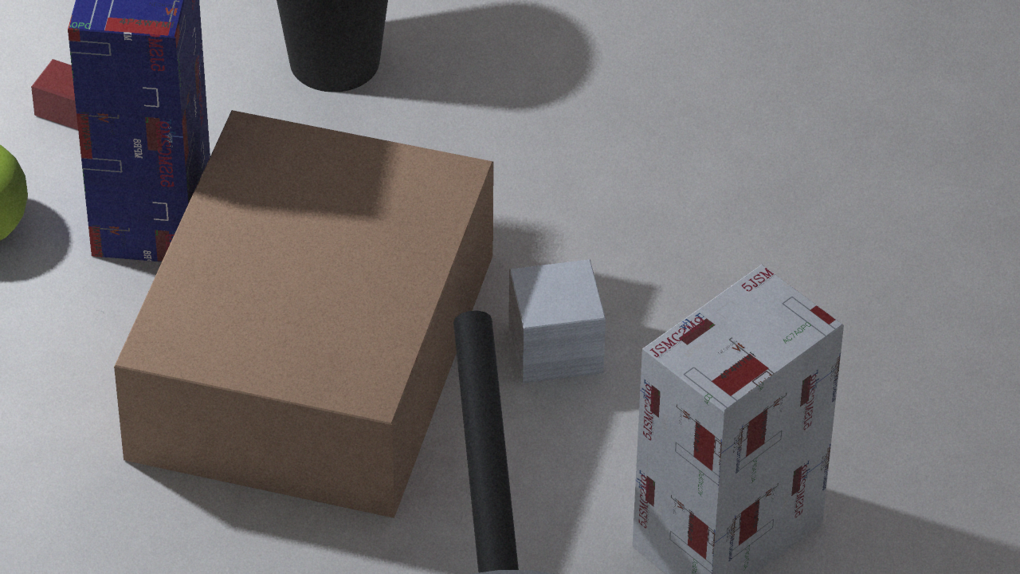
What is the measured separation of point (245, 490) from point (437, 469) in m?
0.113

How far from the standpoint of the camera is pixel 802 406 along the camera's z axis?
2.088 meters

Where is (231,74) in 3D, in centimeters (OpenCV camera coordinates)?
(-18.0, -13.7, 244.4)

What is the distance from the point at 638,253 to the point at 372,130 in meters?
0.199

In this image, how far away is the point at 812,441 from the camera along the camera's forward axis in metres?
2.121

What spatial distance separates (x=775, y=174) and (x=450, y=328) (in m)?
0.264

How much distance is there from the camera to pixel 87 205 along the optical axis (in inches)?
90.50

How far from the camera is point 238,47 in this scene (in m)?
2.462

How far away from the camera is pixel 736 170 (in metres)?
2.388

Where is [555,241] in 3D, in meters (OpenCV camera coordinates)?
(0.028, -0.028, 2.344)

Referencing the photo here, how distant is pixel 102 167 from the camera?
2.273 metres

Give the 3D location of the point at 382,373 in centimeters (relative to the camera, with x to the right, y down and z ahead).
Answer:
(-7.3, 4.9, 215.6)

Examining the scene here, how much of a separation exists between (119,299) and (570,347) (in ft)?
0.925

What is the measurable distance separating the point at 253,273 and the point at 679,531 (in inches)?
11.67

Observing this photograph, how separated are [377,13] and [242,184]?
191 millimetres

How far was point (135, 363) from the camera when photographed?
2160mm

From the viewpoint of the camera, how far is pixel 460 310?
89.23 inches

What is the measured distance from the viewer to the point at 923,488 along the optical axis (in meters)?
2.211
